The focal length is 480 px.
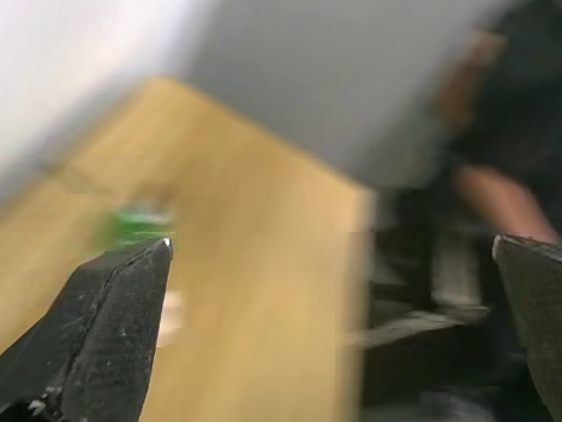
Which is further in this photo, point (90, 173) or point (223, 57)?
point (223, 57)

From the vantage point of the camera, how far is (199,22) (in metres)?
0.790

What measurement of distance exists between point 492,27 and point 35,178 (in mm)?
756

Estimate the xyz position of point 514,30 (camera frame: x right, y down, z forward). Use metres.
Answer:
(0.396, -0.306, 0.781)

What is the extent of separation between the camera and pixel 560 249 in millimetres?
85

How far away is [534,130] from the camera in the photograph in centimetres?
77.0

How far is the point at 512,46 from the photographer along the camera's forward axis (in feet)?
2.572

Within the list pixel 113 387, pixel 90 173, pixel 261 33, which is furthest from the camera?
pixel 261 33

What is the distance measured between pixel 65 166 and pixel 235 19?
1.567 feet

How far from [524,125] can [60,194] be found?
28.48 inches

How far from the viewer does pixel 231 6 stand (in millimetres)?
769

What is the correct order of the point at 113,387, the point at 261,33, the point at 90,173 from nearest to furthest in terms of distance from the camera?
the point at 113,387 → the point at 90,173 → the point at 261,33

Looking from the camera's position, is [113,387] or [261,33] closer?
[113,387]

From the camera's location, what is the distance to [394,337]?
849 mm

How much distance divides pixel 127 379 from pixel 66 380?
0.052 feet

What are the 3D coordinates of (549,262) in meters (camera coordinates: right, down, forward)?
(0.048, 0.009, 0.083)

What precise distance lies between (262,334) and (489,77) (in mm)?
660

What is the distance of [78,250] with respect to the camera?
357 millimetres

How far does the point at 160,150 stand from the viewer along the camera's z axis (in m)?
0.483

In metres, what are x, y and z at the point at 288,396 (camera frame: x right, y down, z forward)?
(0.006, 0.137, 0.350)

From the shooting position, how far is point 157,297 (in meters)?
0.092

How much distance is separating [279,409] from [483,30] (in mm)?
757
